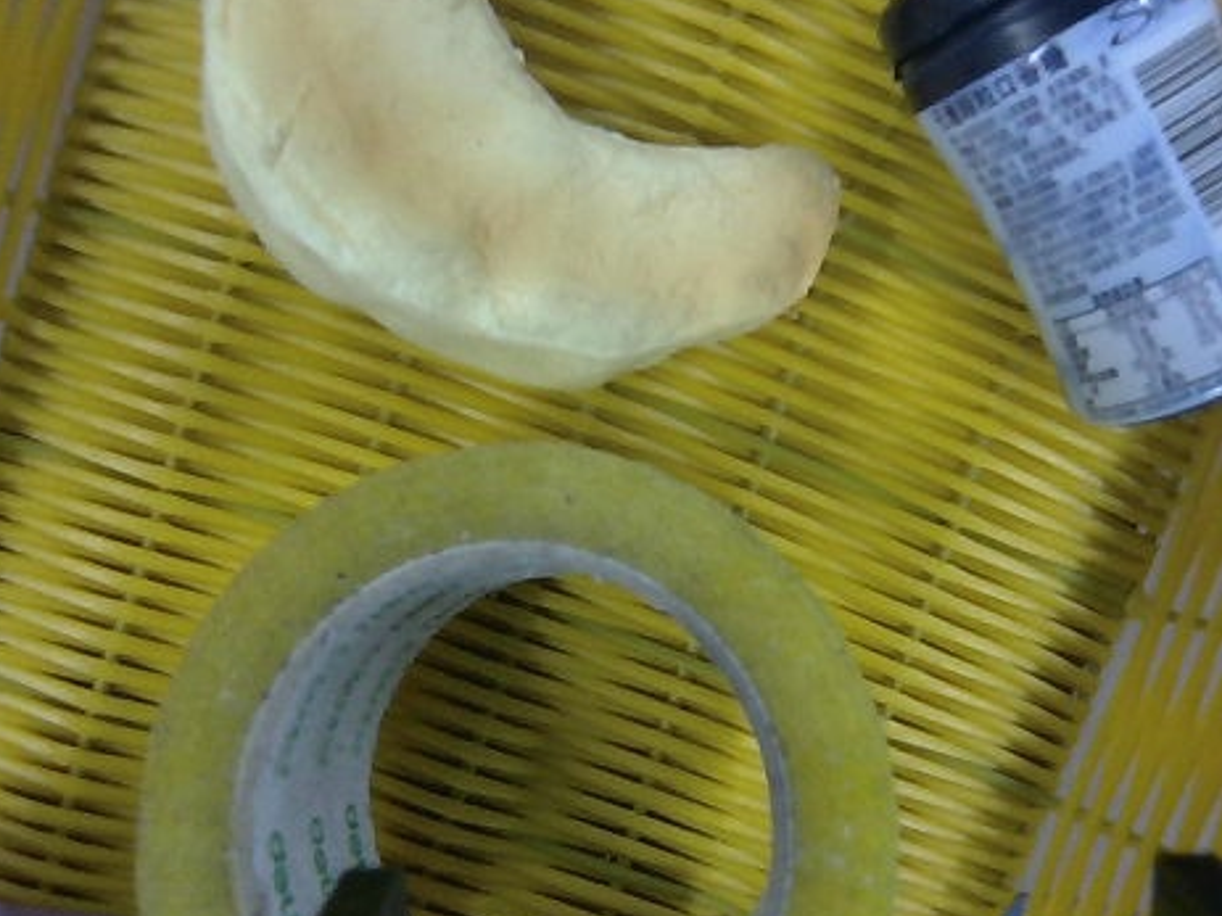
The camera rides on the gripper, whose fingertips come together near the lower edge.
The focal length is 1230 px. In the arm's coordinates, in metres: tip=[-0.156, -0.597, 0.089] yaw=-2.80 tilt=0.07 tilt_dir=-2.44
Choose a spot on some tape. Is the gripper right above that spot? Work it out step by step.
Tape: pixel (257, 790)
Where the gripper would land: (766, 872)
Offset right in the picture ≈ -0.073 m
Offset up in the picture ≈ 0.008 m
Picture right, in the arm's axes = (cos(yaw), sin(yaw)) = (cos(-2.80), sin(-2.80)) = (-0.942, -0.335)
Picture up, in the arm's axes = (-sin(yaw), cos(yaw)) = (0.335, -0.942)
Move = offset right * picture right + offset up * picture up = -0.073 * (-0.942, -0.335) + 0.008 * (0.335, -0.942) = (0.071, 0.017) m
Goal = tip + move = (-0.156, -0.597) + (0.071, 0.017) = (-0.085, -0.580) m
Length of the move = sqrt(0.071^2 + 0.017^2) = 0.073 m
Lined up (within 0.02 m)? 0.073 >= 0.02, so no
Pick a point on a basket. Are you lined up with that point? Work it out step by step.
Basket: pixel (1218, 629)
Where the gripper would land: (766, 872)
Offset right in the picture ≈ 0.089 m
Offset up in the picture ≈ 0.017 m
Picture right, in the arm's axes = (cos(yaw), sin(yaw)) = (cos(-2.80), sin(-2.80)) = (-0.942, -0.335)
Picture up, in the arm's axes = (-sin(yaw), cos(yaw)) = (0.335, -0.942)
Move = offset right * picture right + offset up * picture up = 0.089 * (-0.942, -0.335) + 0.017 * (0.335, -0.942) = (-0.078, -0.046) m
Goal = tip + move = (-0.156, -0.597) + (-0.078, -0.046) = (-0.234, -0.643) m
Length of the move = sqrt((-0.078)^2 + (-0.046)^2) = 0.091 m
Lined up (within 0.02 m)? 0.091 >= 0.02, so no
